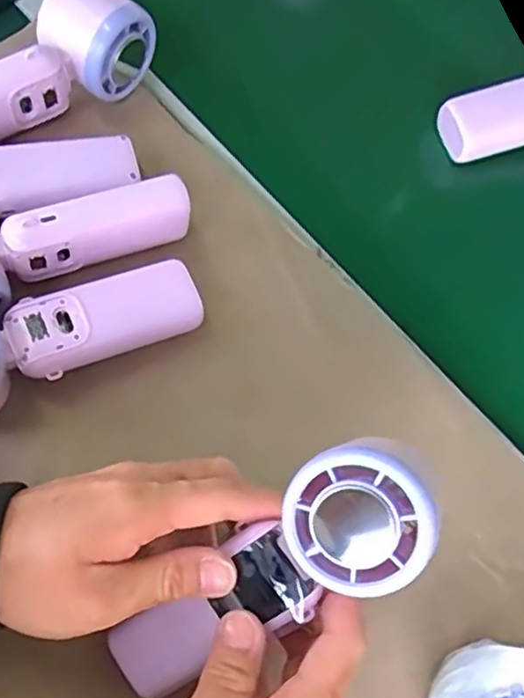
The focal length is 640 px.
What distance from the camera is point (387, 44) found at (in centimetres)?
65.0

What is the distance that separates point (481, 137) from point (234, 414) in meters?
0.253

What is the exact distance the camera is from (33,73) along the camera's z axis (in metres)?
0.372

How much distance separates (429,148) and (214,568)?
0.357 metres

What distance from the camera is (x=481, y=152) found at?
0.463 m

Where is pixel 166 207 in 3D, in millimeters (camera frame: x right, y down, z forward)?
(-57, -78, 364)

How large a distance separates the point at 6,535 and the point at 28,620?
0.035 metres

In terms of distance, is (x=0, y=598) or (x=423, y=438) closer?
(x=0, y=598)

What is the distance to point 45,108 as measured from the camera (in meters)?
0.395

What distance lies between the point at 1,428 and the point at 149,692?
0.526 feet

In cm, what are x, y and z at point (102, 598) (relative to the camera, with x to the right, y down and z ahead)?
(-6.3, 9.9, 23.5)

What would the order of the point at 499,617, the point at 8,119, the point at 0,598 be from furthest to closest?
the point at 8,119 > the point at 499,617 > the point at 0,598

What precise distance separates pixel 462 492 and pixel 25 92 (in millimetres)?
338

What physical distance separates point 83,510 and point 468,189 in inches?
14.93

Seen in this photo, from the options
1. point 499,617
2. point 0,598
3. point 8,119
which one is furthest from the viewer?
point 8,119

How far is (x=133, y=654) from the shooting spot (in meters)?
0.281

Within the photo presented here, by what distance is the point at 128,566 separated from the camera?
0.247m

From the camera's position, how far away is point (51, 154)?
36.7 centimetres

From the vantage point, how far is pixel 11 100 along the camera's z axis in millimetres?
374

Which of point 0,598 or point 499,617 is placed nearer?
point 0,598

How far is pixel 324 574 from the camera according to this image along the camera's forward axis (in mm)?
242

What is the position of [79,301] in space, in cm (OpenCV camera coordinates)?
(-10.0, -2.4, 33.5)
